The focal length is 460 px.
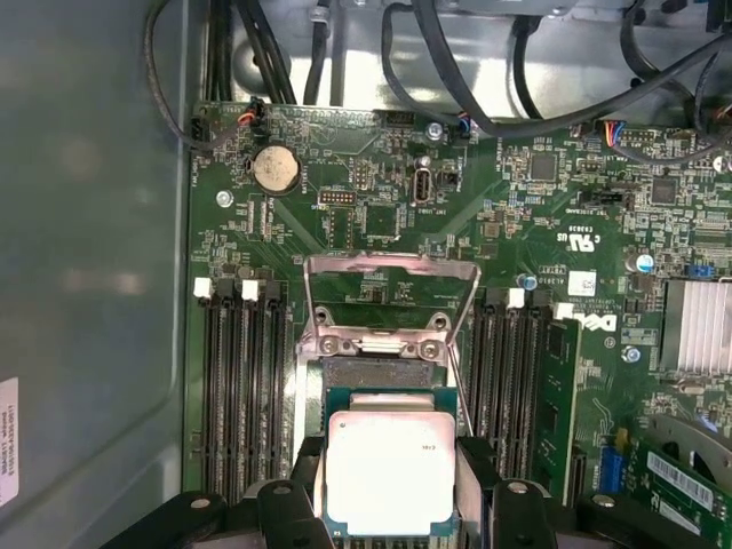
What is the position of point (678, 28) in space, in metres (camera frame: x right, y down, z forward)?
(0.157, -0.126, 0.223)

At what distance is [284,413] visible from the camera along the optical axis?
0.705 ft

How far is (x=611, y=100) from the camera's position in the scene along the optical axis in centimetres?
19.8

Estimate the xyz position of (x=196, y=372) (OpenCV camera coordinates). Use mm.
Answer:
(-79, 43, 213)

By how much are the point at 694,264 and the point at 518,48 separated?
0.134 m

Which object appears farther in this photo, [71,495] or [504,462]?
[504,462]

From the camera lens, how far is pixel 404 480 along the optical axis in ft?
0.498

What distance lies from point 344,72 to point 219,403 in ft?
0.563

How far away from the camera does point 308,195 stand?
21.1cm

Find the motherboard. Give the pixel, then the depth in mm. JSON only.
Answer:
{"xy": [343, 195], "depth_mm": 211}

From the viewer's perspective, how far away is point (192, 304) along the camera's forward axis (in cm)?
21.1

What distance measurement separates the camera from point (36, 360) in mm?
117

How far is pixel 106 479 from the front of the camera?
15.6 centimetres

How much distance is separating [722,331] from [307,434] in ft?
0.651

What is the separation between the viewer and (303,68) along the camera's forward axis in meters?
0.223

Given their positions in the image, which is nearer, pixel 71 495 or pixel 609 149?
pixel 71 495

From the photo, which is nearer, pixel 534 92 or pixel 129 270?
pixel 129 270

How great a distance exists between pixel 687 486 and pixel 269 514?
0.531 feet
